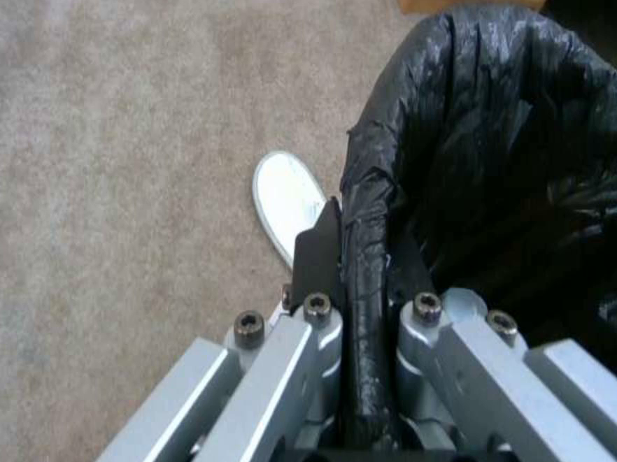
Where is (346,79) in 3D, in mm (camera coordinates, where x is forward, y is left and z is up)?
(717, -81, 240)

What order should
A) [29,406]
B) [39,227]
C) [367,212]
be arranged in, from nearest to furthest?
[367,212] < [29,406] < [39,227]

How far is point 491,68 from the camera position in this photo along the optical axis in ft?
0.436

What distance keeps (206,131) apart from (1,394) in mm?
370

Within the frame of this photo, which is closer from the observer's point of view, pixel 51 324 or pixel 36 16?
pixel 51 324

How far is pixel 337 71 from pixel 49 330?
0.591 m

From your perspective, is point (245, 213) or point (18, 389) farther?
point (245, 213)

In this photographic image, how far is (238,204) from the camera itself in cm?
53.9

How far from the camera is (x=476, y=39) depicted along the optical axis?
0.425 ft

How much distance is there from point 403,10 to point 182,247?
724 millimetres

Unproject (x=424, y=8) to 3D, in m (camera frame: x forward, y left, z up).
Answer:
(0.877, -0.304, 0.435)

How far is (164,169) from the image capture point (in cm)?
54.5

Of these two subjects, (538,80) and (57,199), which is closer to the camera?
(538,80)

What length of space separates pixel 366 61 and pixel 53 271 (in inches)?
25.16

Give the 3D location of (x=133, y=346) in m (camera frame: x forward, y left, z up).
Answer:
(0.426, 0.213, -0.106)

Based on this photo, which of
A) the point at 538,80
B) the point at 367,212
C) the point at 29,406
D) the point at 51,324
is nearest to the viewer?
the point at 367,212

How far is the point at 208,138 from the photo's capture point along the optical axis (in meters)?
0.586

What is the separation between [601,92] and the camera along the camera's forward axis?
144mm

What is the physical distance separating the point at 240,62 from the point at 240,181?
0.755ft

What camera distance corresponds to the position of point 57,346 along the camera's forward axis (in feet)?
1.355

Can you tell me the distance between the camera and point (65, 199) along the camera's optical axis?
0.495 metres

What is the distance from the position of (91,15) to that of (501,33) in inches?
30.37

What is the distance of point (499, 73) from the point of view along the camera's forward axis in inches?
5.30
